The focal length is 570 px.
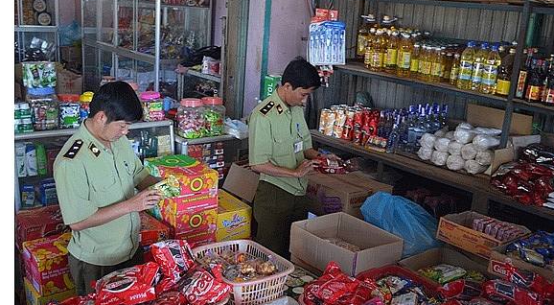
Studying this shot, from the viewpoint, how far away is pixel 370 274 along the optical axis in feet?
8.98

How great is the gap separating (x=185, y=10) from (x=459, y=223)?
4.40 meters

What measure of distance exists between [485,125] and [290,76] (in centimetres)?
186

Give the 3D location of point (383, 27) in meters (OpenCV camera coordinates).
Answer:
(0.95, -1.12, 5.12)

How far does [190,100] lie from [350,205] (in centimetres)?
145

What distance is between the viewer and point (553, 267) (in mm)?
2739

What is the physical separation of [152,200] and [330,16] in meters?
2.79

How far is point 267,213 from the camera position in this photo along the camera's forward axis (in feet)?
12.1

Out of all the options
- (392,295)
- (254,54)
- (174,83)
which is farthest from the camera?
(174,83)

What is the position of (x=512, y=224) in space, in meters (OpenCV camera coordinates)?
(1.38, 0.42, 3.35)

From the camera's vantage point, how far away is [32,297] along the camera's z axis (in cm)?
317

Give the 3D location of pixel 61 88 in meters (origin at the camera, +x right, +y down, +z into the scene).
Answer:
(-2.30, -0.68, 6.13)

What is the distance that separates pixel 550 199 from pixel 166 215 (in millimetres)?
2367

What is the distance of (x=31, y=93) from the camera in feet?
13.9

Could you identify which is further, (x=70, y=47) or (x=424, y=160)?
(x=70, y=47)

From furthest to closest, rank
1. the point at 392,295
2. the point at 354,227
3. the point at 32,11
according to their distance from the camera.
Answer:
the point at 32,11, the point at 354,227, the point at 392,295

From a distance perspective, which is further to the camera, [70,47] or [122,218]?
[70,47]

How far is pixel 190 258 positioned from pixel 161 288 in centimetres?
20

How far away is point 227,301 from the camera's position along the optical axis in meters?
2.21

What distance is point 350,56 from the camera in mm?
5643

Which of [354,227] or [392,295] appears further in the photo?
[354,227]

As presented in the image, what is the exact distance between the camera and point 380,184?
4.28 m

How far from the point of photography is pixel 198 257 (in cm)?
255
